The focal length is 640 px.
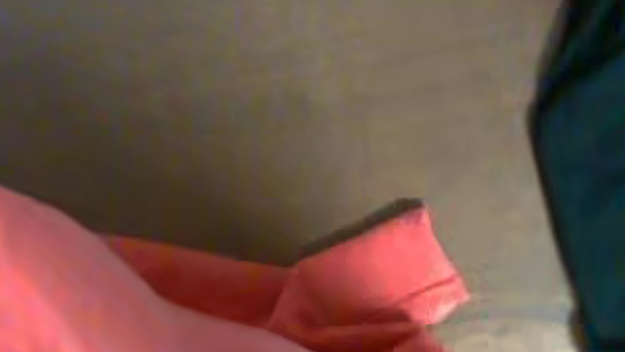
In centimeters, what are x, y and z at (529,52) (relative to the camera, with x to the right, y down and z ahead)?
(13.1, -7.4, 38.7)

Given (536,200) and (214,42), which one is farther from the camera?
(214,42)

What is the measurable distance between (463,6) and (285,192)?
6.21 inches

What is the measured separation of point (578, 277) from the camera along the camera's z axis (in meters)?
0.36

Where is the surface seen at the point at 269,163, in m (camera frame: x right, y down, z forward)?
(-0.026, -0.007, 0.406)

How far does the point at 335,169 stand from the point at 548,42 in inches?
5.89

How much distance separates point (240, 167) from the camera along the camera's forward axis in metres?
0.41

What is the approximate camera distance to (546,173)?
0.37 meters

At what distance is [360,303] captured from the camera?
1.192 feet

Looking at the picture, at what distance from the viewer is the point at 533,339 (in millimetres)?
364

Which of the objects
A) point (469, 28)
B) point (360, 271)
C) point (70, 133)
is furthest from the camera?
point (70, 133)

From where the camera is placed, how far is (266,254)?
399mm

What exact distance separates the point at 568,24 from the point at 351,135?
0.479 ft

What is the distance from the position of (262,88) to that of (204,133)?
46 mm

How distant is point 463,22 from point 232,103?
5.98 inches

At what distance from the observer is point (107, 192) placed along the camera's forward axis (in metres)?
0.42

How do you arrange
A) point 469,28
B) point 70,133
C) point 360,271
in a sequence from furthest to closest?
point 70,133
point 469,28
point 360,271

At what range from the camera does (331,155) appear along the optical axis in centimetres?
40.0

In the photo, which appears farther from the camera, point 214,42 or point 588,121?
point 214,42

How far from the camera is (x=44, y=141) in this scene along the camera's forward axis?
0.43m

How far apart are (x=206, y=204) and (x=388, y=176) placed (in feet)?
0.38

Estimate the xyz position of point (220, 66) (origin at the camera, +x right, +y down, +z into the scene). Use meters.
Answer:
(-0.057, -0.069, 0.420)
